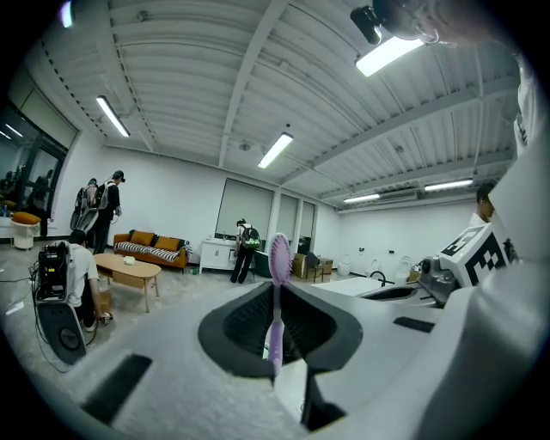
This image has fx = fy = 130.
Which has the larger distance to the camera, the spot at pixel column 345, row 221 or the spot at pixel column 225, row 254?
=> the spot at pixel column 345, row 221
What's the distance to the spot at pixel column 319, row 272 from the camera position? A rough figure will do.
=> approximately 3.8 m
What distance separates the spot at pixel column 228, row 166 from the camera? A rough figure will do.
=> approximately 3.3 m
